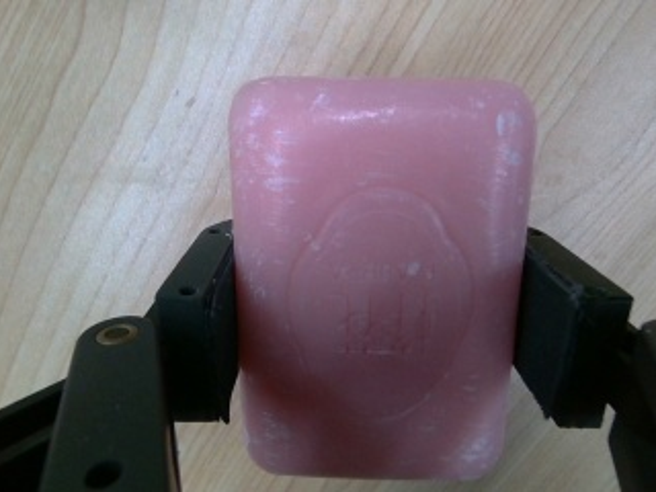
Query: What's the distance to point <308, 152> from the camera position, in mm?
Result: around 63mm
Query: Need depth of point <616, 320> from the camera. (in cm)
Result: around 6.3cm
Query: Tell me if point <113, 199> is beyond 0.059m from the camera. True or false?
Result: true
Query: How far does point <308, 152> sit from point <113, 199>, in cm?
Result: around 8.3cm
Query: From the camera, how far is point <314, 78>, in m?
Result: around 0.065m
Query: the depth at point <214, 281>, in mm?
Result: around 68mm
